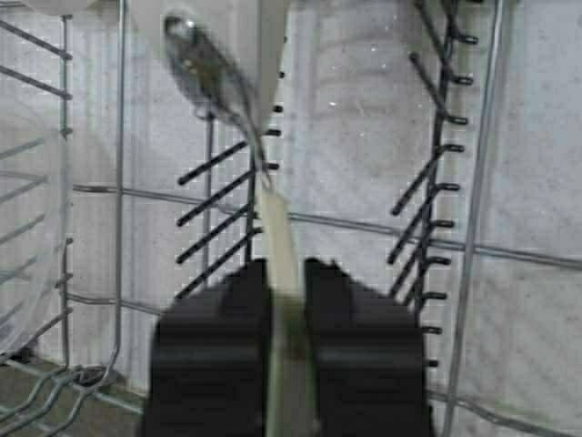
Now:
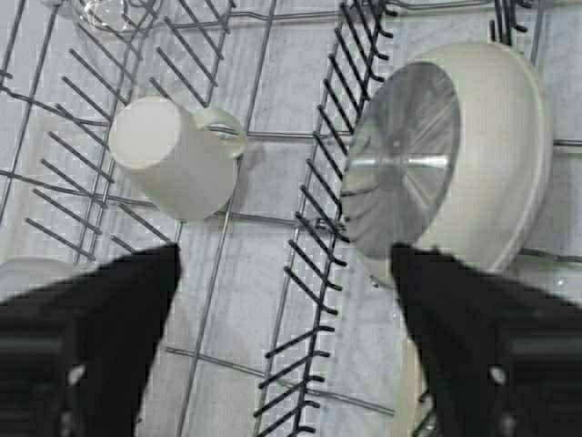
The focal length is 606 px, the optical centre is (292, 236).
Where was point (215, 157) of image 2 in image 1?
out of view
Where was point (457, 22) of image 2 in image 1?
out of view
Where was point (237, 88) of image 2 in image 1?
out of view
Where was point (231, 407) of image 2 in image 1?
[174, 245]
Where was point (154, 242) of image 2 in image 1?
[42, 53]
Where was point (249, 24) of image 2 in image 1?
out of view
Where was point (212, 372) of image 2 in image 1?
[145, 206]
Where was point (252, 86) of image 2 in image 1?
out of view
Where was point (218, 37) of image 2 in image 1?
out of view
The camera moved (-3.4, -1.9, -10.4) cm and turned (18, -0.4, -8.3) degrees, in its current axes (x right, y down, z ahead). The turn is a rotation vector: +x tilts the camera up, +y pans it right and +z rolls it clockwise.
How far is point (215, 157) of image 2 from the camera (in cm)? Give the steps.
Match in image 1: out of view, so can't triangulate
Depth by eye: about 46.6 cm
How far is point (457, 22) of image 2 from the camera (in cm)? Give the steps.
Match in image 1: out of view, so can't triangulate
Depth by eye: about 45.8 cm
